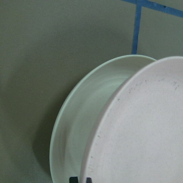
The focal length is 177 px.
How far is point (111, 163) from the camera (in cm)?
17.8
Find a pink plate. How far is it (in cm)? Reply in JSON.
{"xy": [144, 129], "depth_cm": 19.3}
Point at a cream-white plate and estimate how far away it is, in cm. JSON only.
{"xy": [79, 126], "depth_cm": 21.9}
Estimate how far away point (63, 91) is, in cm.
21.5
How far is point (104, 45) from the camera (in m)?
0.229
